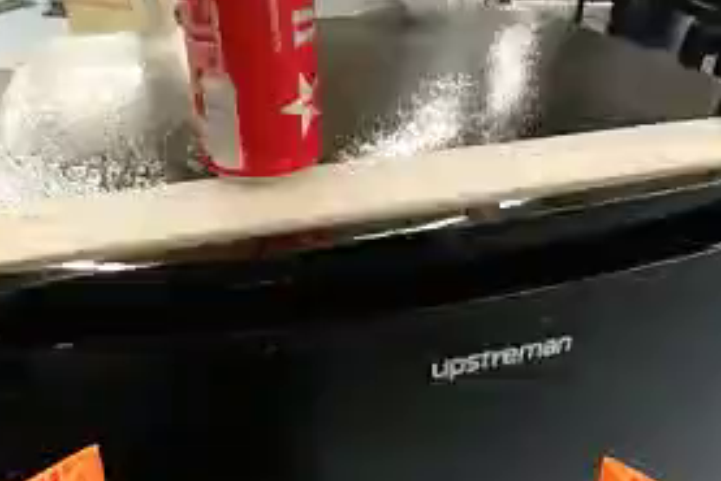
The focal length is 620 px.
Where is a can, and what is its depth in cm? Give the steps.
Location: (248, 55)
Edge pixels: (185, 46), (315, 39)
Apparent size = √((315 − 185)² + (46 − 39)²) = 130 px
Physical size ≈ 5.4 cm
Distance from the camera = focal length × physical size / apparent size = 620 × 5.4 / 130 = 25.8 cm
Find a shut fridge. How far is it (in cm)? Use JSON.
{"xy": [542, 68], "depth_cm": 44.1}
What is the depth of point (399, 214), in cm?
27.7
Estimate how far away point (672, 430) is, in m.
0.366
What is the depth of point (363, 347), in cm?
26.4
